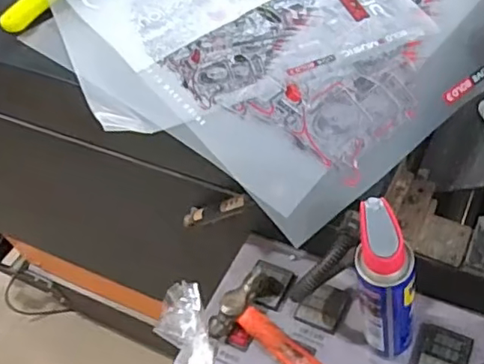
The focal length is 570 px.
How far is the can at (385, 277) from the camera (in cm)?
53.6
